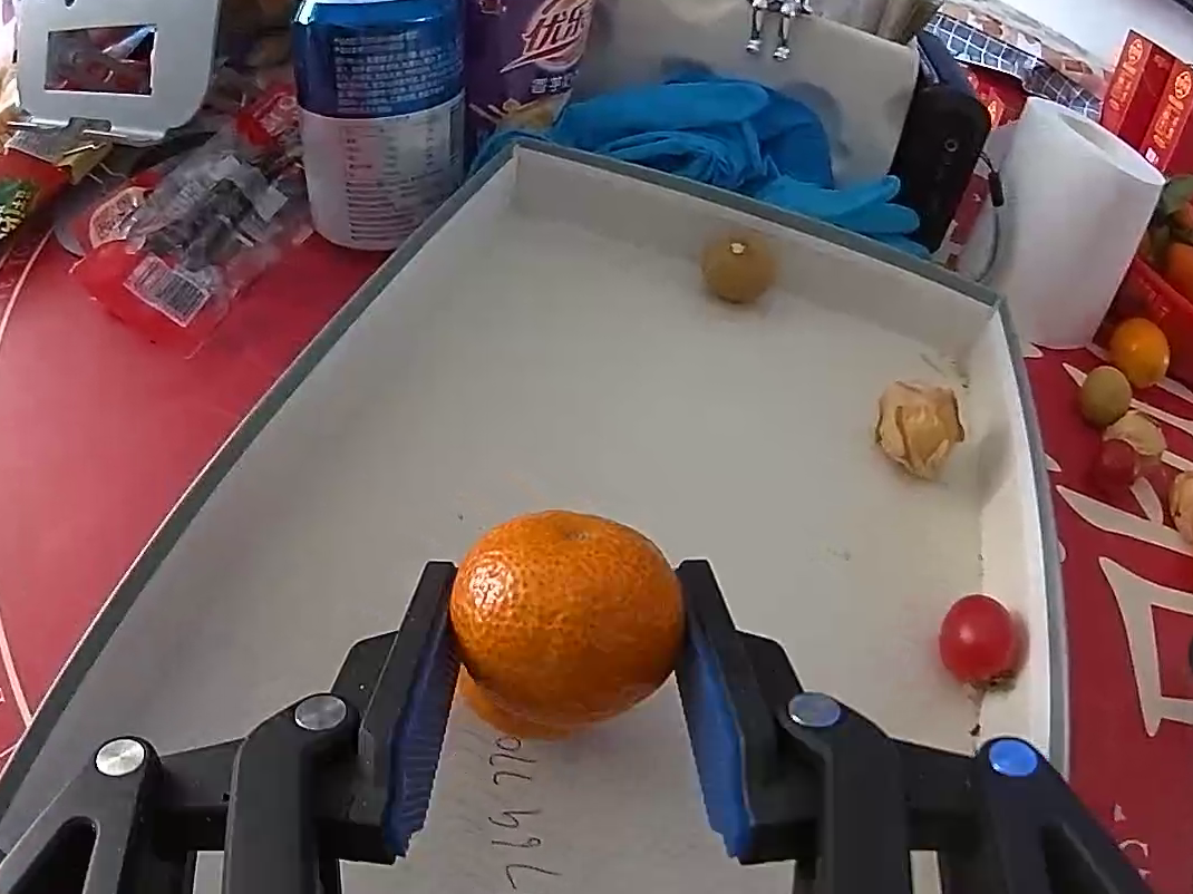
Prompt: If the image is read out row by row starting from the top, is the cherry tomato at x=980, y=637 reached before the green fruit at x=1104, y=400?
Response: No

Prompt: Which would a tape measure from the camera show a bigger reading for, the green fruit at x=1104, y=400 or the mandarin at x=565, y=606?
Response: The green fruit

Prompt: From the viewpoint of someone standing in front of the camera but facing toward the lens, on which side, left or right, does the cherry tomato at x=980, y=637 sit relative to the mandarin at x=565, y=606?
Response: Left

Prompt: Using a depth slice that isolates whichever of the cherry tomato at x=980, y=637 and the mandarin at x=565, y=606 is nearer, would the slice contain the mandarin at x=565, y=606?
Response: Yes

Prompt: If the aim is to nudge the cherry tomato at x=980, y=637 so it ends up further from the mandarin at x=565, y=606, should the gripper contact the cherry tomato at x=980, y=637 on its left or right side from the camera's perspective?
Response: Left

